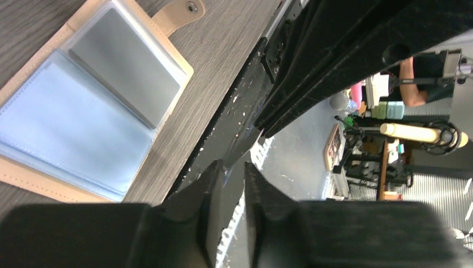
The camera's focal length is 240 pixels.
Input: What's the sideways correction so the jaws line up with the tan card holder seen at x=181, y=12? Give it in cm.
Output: 4 left
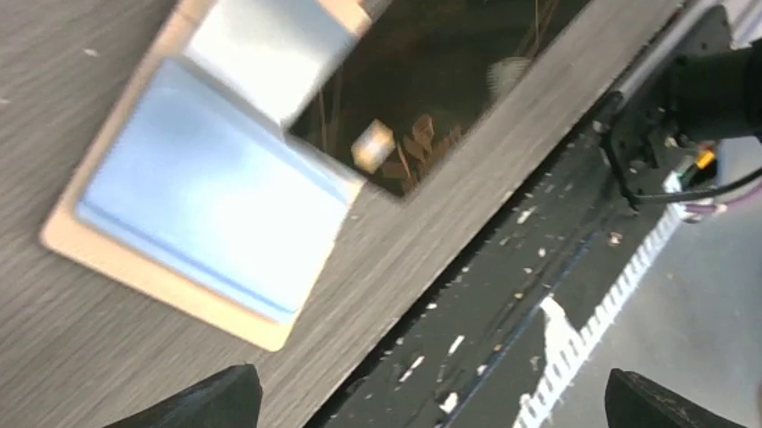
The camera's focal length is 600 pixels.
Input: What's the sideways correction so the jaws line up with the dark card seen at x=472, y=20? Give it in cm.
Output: 1 right
